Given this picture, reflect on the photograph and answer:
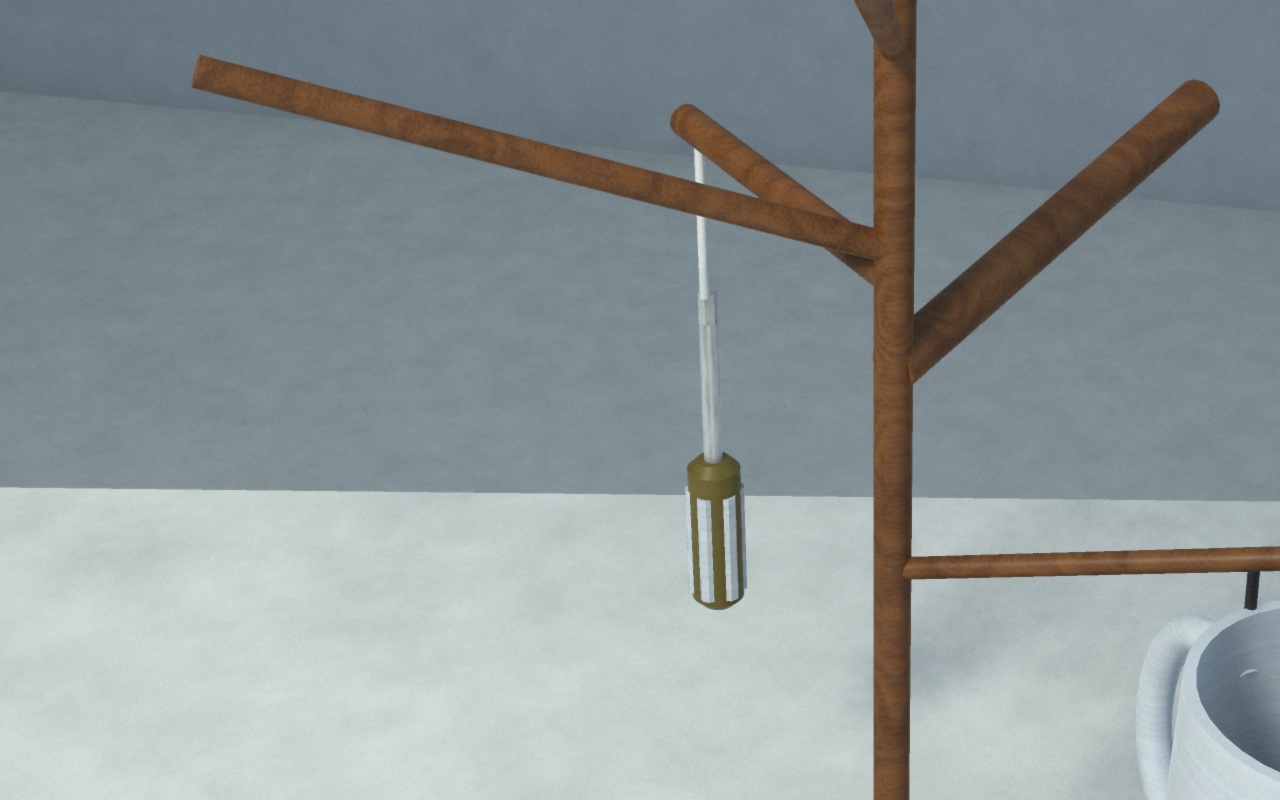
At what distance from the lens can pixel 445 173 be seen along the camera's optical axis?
11.432 ft

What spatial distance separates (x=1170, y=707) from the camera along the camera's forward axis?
613 millimetres

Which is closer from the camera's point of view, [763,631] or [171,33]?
[763,631]

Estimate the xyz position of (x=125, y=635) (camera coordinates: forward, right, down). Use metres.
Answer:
(0.892, -0.202, 0.093)

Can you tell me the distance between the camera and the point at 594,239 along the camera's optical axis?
10.608 feet

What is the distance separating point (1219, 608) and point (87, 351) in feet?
7.62

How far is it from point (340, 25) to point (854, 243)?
10.356 ft

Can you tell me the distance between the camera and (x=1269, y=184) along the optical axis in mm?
3192

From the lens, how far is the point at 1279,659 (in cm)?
57.1

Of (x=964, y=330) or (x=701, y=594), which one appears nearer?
(x=964, y=330)

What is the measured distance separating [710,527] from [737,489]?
0.01 metres

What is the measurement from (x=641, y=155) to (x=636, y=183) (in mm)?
2991

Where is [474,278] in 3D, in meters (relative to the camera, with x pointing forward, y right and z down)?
(3.134, -0.229, -0.168)

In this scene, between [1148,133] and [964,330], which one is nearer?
[964,330]

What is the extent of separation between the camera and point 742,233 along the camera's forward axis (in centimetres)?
322.7

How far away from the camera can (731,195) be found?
54.7 cm

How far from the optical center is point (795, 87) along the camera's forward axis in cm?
338.4
